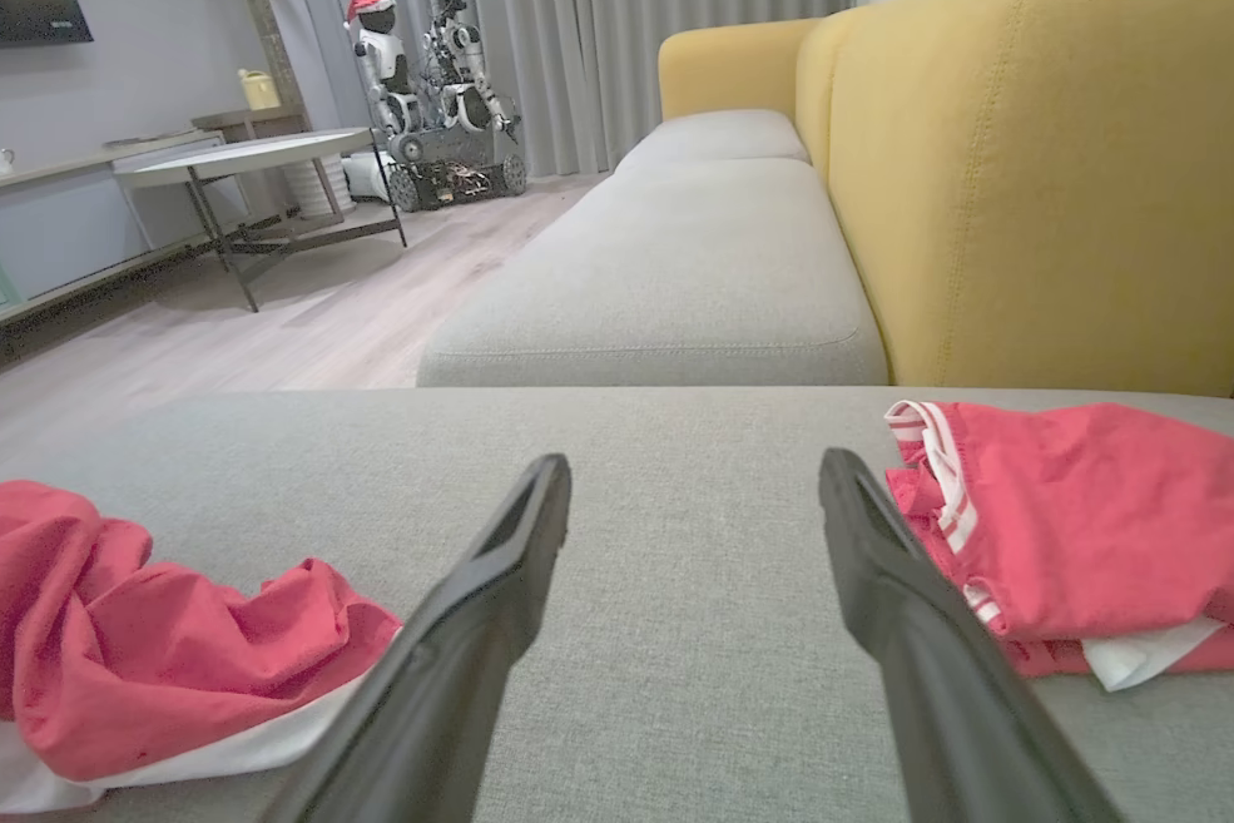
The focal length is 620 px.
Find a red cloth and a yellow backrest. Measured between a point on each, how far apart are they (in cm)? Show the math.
Red cloth: pixel (87, 643), depth ~ 25.0 cm
Yellow backrest: pixel (1083, 98), depth ~ 47.5 cm
Offset in the image plane ~ 66.4 cm
Depth offset = 47.5 - 25.0 = 22.5 cm
Total distance = sqrt(offset in the image plane**2 + depth offset**2) = sqrt(66.4**2 + 22.5**2) = 70.1 cm
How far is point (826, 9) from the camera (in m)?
3.260
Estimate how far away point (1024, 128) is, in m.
0.496
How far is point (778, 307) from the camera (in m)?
0.724
